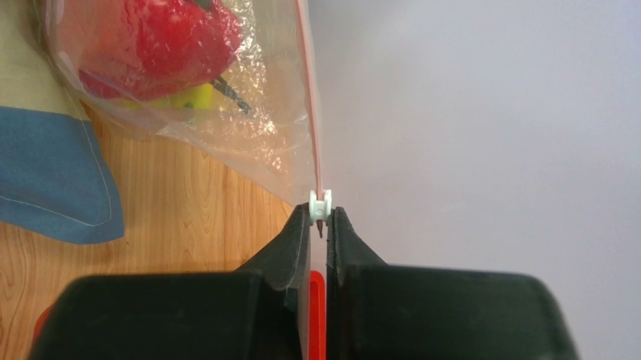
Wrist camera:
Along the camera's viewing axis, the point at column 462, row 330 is 3 centimetres out.
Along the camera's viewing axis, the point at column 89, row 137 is 26 centimetres out.
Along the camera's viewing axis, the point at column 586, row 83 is 28 centimetres out.
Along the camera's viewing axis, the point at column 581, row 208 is 27 centimetres out.
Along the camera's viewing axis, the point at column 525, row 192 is 30 centimetres out.
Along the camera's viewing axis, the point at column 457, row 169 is 34 centimetres out.
